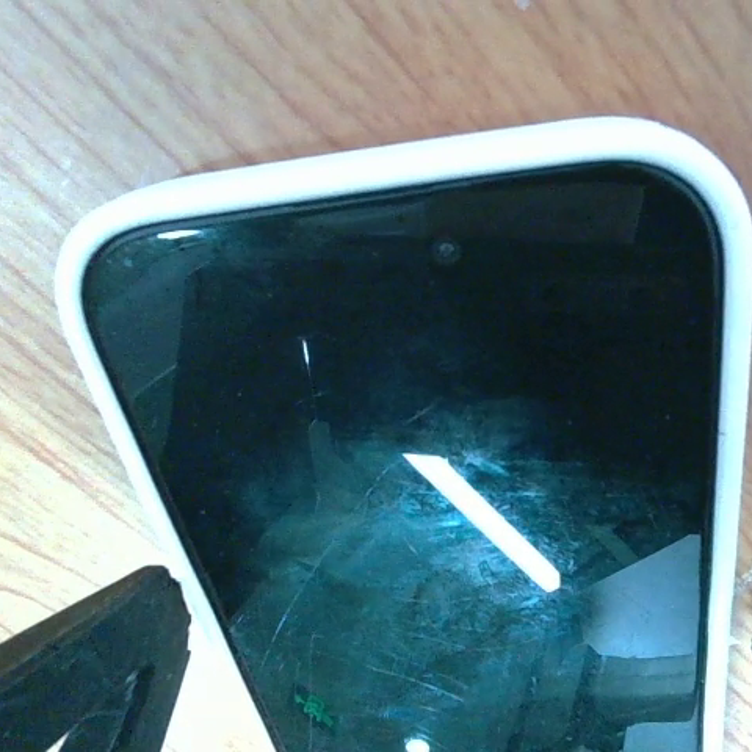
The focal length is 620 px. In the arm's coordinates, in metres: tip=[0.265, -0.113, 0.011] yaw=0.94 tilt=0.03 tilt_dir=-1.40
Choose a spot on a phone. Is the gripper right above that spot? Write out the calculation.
Phone: pixel (420, 390)
Spot straight below the gripper: (470, 602)
Offset right in the picture ≈ -0.006 m
Offset up in the picture ≈ 0.038 m
Picture right, in the arm's axes = (cos(yaw), sin(yaw)) = (cos(0.94), sin(0.94)) = (0.590, 0.808)
Picture up, in the arm's axes = (-sin(yaw), cos(yaw)) = (-0.808, 0.590)
Move = offset right * picture right + offset up * picture up = -0.006 * (0.590, 0.808) + 0.038 * (-0.808, 0.590) = (-0.034, 0.018) m
Goal = tip + move = (0.265, -0.113) + (-0.034, 0.018) = (0.231, -0.095) m
Length of the move = sqrt((-0.034)^2 + 0.018^2) = 0.038 m
Lined up (within 0.02 m)? 0.038 >= 0.02, so no
